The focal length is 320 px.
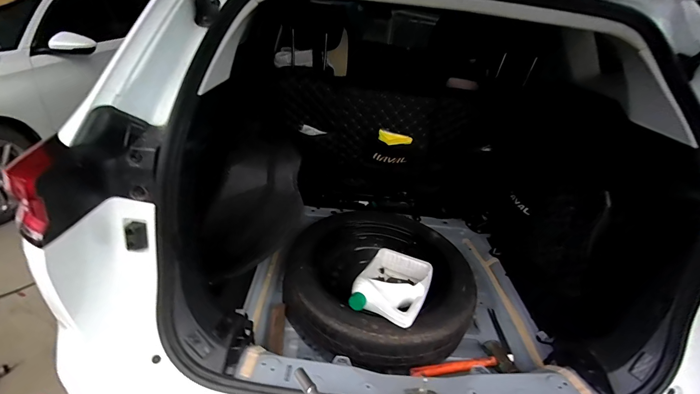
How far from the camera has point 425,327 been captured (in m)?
0.914

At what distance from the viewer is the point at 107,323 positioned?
2.179ft

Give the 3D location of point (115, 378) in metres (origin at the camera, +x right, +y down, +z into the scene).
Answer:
(-0.485, 0.376, 0.671)

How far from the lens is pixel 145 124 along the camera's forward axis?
615 millimetres

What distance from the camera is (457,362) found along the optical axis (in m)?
0.993

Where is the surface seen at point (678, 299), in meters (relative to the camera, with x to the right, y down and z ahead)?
(0.761, 0.237, 0.752)

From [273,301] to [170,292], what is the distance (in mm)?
471

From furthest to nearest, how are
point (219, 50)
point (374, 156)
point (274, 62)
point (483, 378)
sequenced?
1. point (374, 156)
2. point (274, 62)
3. point (483, 378)
4. point (219, 50)

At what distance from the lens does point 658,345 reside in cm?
74.5

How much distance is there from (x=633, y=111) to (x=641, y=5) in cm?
24.4

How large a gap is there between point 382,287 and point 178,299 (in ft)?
1.791

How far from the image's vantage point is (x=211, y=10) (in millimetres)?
715

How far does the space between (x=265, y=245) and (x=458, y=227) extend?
40.57 inches

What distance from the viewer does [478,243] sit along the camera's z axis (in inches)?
59.62

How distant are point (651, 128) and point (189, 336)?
1.178 meters

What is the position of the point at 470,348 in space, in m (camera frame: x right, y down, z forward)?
(0.392, 0.492, 1.056)

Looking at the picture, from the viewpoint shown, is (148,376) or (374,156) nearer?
(148,376)

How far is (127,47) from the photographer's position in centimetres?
59.5

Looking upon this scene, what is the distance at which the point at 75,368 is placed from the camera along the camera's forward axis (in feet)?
2.161

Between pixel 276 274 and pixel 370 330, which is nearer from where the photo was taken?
pixel 370 330

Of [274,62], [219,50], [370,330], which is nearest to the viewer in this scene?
[219,50]

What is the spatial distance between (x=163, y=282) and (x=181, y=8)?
56.4cm

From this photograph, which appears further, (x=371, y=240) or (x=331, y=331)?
(x=371, y=240)
